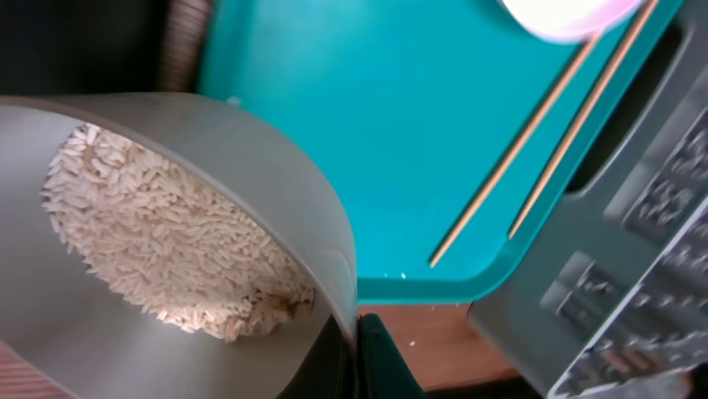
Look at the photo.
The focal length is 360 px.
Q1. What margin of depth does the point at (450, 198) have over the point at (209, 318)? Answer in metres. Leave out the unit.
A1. 0.139

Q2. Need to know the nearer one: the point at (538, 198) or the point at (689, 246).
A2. point at (538, 198)

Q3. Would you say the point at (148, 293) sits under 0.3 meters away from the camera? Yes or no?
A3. yes

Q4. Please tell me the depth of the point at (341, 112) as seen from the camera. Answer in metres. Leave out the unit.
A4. 0.213

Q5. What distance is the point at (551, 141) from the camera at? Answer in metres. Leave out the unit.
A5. 0.304

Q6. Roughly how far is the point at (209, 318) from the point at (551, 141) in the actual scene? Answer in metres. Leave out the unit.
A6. 0.293

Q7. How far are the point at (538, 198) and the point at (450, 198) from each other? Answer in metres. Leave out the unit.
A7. 0.099

